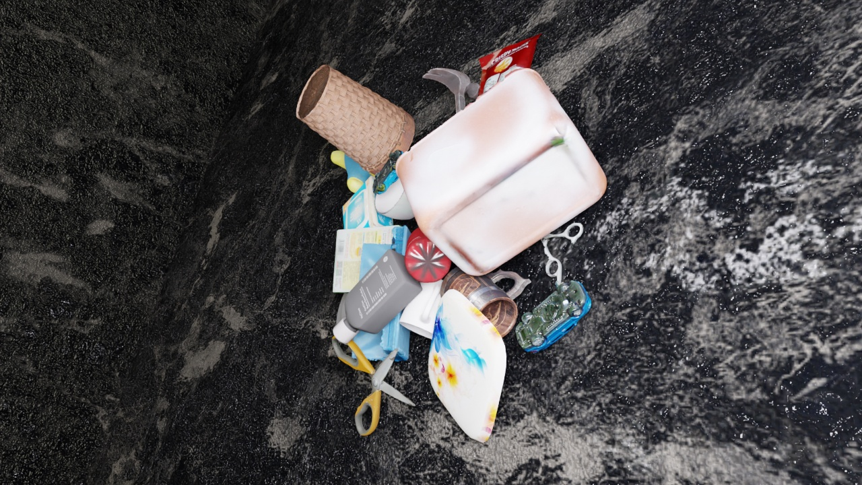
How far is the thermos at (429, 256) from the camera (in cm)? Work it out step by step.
Edges: (408, 238), (445, 275)
Physical size across the view ≈ 9.1 cm
Apparent size = √((445 - 408)² + (275 - 238)²) = 52 px
Focal length ≈ 620 px
Distance from the camera = focal length × physical size / apparent size = 620 × 9.1 / 52 = 108.5 cm
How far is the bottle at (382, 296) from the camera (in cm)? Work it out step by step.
Edges: (333, 335), (404, 264)
Physical size across the view ≈ 16.9 cm
Apparent size = √((404 - 333)² + (335 - 264)²) = 100 px
Distance from the camera = focal length × physical size / apparent size = 620 × 16.9 / 100 = 104.8 cm
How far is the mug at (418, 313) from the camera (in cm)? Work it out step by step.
Edges: (441, 280), (427, 338)
Physical size across the view ≈ 9.8 cm
Apparent size = √((441 - 427)² + (338 - 280)²) = 60 px
Distance from the camera = focal length × physical size / apparent size = 620 × 9.8 / 60 = 101.3 cm
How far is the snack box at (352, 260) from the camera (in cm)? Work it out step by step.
Edges: (394, 225), (334, 292)
Physical size across the view ≈ 18.2 cm
Apparent size = √((394 - 334)² + (292 - 225)²) = 90 px
Distance from the camera = focal length × physical size / apparent size = 620 × 18.2 / 90 = 125.4 cm
